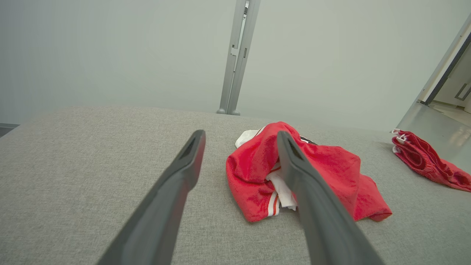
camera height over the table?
0.207 m
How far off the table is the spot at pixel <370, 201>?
0.023 m
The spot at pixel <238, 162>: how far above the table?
0.048 m
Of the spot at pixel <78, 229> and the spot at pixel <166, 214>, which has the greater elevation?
The spot at pixel <166, 214>
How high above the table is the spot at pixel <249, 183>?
0.030 m
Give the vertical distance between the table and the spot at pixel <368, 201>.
0.021 m
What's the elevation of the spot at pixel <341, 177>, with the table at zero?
0.050 m
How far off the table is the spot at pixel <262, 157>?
0.065 m
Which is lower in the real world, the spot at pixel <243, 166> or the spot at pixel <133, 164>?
The spot at pixel <133, 164>
